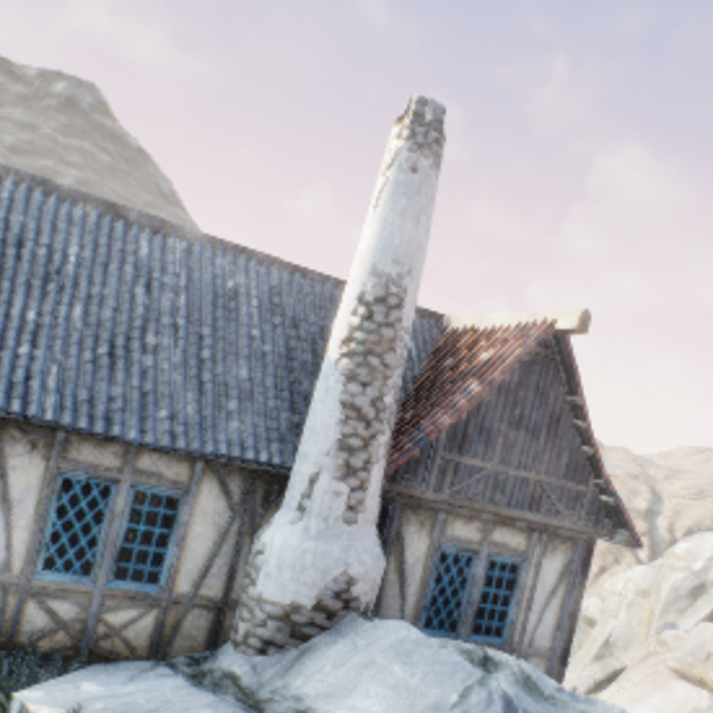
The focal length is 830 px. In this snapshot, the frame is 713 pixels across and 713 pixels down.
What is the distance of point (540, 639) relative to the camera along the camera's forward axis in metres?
12.4

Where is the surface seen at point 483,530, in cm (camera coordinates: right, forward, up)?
(188, 1193, -261)

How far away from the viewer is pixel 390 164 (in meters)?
11.0

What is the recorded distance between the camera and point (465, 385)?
11792 millimetres

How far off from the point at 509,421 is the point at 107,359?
18.3ft

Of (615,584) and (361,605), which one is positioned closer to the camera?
(361,605)

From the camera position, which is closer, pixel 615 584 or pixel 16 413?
pixel 16 413

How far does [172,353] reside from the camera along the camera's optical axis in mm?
11181

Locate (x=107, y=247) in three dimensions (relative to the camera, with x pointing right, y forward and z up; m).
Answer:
(-3.40, 11.77, 1.42)

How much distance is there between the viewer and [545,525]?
40.5 ft

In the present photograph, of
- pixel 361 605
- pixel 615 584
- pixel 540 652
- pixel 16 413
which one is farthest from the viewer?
pixel 615 584

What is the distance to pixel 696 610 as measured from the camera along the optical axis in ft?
120

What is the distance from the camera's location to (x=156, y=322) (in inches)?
446

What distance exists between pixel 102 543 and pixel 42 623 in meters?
1.16

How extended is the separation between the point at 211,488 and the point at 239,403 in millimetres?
1203

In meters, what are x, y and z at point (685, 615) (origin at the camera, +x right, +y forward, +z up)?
(15.14, 36.48, -12.02)

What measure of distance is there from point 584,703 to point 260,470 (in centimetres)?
503

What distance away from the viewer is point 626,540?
12544 millimetres

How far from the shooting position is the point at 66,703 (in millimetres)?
8317

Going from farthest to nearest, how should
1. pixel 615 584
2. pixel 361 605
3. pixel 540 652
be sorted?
pixel 615 584, pixel 540 652, pixel 361 605

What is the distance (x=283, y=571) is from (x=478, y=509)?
3158mm

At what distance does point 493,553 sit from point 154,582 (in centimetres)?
487

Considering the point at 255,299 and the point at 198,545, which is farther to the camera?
the point at 255,299
